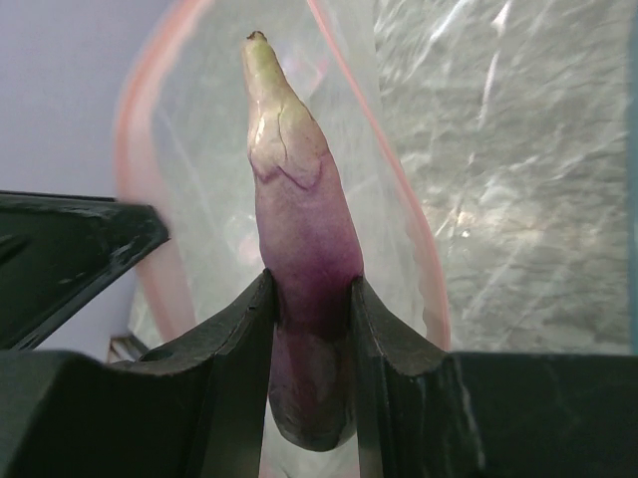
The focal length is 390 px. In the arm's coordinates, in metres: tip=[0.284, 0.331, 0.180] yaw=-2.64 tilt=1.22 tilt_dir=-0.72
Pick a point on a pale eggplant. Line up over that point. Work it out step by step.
Pale eggplant: pixel (309, 243)
Going straight down, the gripper lands at: (312, 285)
Offset right in the picture ≈ 0.014 m
Offset up in the picture ≈ 0.013 m
Picture right, in the arm's axes = (cos(yaw), sin(yaw)) = (cos(-2.64), sin(-2.64)) = (-0.877, -0.481)
Picture up, in the arm's axes = (-sin(yaw), cos(yaw)) = (0.481, -0.877)
Move = offset right * picture right + offset up * picture up = 0.014 * (-0.877, -0.481) + 0.013 * (0.481, -0.877) = (-0.006, -0.018) m
New position = tip + move = (0.284, 0.331) + (-0.006, -0.018) = (0.278, 0.313) m
Distance to move = sqrt((-0.006)^2 + (-0.018)^2) = 0.019 m
Lined up before the move (within 0.02 m)? 0.019 < 0.02, so yes
